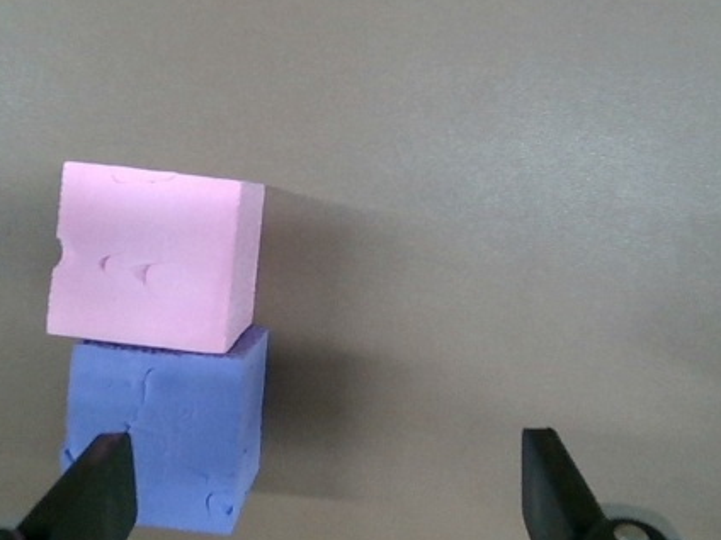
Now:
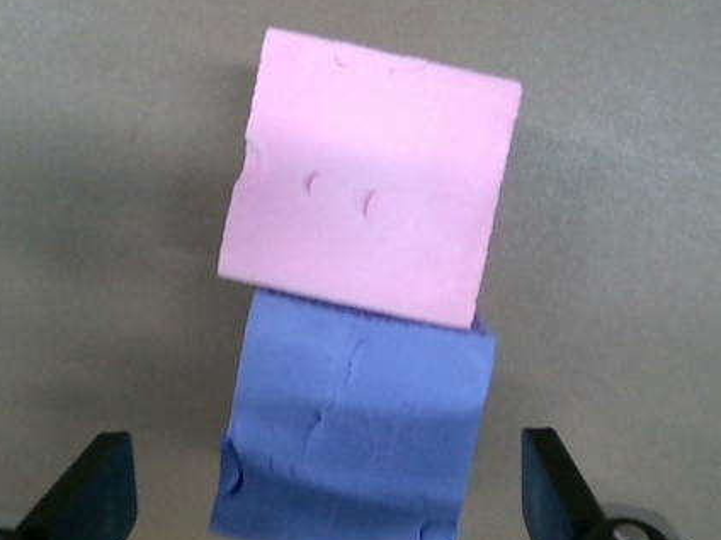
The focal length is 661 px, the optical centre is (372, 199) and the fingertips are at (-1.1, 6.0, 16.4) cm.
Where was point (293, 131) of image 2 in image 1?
[89, 230]
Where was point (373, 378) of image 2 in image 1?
[161, 395]
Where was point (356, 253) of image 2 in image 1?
[140, 309]
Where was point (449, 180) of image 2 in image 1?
[199, 253]
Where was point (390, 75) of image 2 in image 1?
[151, 185]
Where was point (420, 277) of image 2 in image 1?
[186, 321]
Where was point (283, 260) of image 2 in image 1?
[91, 319]
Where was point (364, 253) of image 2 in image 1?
[146, 309]
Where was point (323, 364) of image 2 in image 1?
[126, 388]
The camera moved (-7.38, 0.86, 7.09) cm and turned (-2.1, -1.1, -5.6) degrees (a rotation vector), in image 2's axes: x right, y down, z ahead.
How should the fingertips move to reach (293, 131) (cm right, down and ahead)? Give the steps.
Same point in image 1: (89, 230)
Lens distortion: small
Corrected for the turn = (89, 230) rotated by (2.1, 1.1, 5.6) degrees = (103, 179)
Shift in x = 103 − 293 = -190 px
Pixels from centre = 103 − 372 = -269 px
Depth = (focal length × move right − pixels from centre × move ahead) / shift = (661 × (-7.38) − (-269) × 7.09) / (-190) = (-4878.18 − (-1907.21)) / (-190) = -2970.97 / (-190) = 15.6 cm
Right of the camera = (x − centre x) × depth / focal length = (293 − 372) × 15.6 / 661 = -1.9 cm
Down from the camera = (y − centre y) × depth / focal length = (131 − 199) × 15.6 / 661 = -1.6 cm
From the fingertips = (right, down, depth) − fingertips = (-1.9, -1.6, 15.6) − (-1.1, 6.0, 16.4) = (-0.8, -7.6, -0.8) cm
Between the fingers? no
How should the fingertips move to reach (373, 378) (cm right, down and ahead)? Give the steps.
Same point in image 1: (161, 395)
Lens distortion: small
Corrected for the turn = (161, 395) rotated by (2.1, 1.1, 5.6) degrees = (160, 347)
Shift in x = 160 − 373 = -213 px
Pixels from centre = 160 − 372 = -212 px
Depth = (focal length × move right − pixels from centre × move ahead) / shift = (661 × (-7.38) − (-212) × 7.09) / (-213) = (-4878.18 − (-1503.08)) / (-213) = -3375.1 / (-213) = 15.8 cm
Right of the camera = (x − centre x) × depth / focal length = (373 − 372) × 15.8 / 661 = 0.0 cm
Down from the camera = (y − centre y) × depth / focal length = (378 − 199) × 15.8 / 661 = 4.3 cm
From the fingertips = (right, down, depth) − fingertips = (0.0, 4.3, 15.8) − (-1.1, 6.0, 16.4) = (1.1, -1.7, -0.6) cm
Between the fingers? maybe
